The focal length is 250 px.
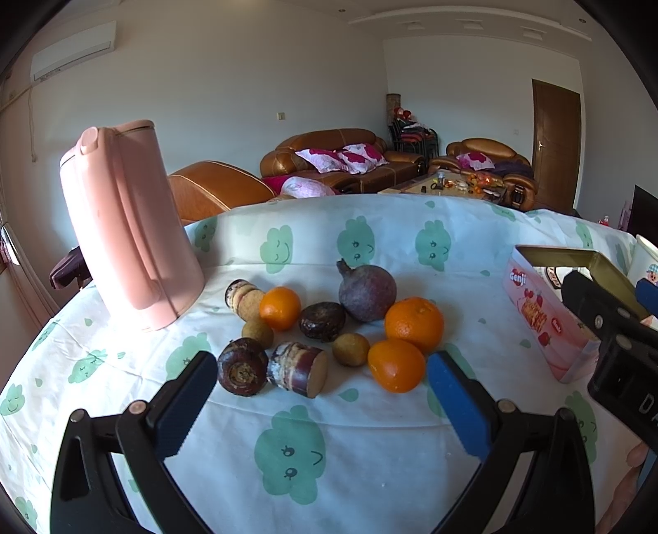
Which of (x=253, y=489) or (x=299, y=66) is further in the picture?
(x=299, y=66)

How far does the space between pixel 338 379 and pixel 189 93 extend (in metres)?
2.486

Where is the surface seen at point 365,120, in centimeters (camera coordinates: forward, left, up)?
(343.6, -58.3, 229.9)

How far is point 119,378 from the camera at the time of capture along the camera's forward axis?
15.7 cm

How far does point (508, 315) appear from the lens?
198 millimetres

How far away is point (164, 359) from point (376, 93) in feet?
14.953

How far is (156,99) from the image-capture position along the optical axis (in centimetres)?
137.4

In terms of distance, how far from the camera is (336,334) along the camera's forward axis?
0.195 m

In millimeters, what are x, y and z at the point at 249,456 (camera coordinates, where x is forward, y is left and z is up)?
(115, 47, -114)

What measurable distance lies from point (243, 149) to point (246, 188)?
4.910 feet

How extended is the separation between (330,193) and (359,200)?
43.32 inches

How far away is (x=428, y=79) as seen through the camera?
10.350ft

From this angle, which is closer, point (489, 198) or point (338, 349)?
point (338, 349)

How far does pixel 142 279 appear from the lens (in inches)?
6.01

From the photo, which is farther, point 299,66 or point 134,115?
point 299,66

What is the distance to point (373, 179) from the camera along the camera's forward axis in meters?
2.317

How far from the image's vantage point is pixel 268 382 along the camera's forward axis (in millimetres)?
164

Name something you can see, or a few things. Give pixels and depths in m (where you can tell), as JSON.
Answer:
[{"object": "dark passion fruit", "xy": [321, 321], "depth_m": 0.187}, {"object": "purple pomegranate-like fruit", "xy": [367, 291], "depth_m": 0.194}, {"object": "tall pink kettle", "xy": [131, 230]}]
